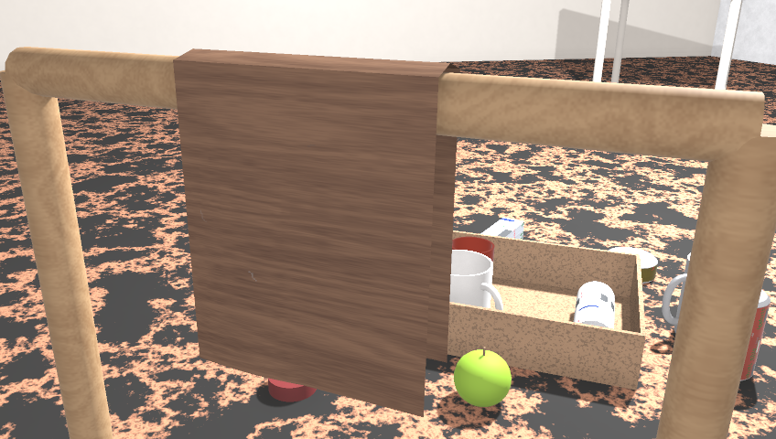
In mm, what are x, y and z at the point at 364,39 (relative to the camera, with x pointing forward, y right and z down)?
(3948, -144, -1107)

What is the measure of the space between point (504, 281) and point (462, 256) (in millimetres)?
164

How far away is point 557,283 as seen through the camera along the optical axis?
1.039 m

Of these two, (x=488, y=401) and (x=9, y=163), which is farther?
(x=9, y=163)

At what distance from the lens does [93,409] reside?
0.438 meters

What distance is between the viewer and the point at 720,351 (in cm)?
25.6

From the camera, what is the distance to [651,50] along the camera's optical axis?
4.561 m

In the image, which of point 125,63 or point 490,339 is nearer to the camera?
point 125,63

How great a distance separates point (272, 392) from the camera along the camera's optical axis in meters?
0.758

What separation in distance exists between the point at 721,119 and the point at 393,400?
19.3 cm

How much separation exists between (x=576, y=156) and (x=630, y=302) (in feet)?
3.079

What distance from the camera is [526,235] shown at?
1.263m

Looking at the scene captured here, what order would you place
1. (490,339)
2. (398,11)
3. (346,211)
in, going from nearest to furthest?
(346,211)
(490,339)
(398,11)

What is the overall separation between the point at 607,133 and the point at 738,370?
11.2 cm

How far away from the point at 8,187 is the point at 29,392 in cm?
93.0

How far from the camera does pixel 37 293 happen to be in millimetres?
1005

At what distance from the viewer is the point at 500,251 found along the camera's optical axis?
1.054m

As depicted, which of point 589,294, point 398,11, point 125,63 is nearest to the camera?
point 125,63

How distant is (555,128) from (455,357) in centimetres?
63.1

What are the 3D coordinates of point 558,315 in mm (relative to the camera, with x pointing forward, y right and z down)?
(952, 253, 142)

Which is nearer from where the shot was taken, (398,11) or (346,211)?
(346,211)

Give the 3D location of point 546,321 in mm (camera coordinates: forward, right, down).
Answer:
(790, 196, 126)

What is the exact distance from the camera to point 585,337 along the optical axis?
0.781 m
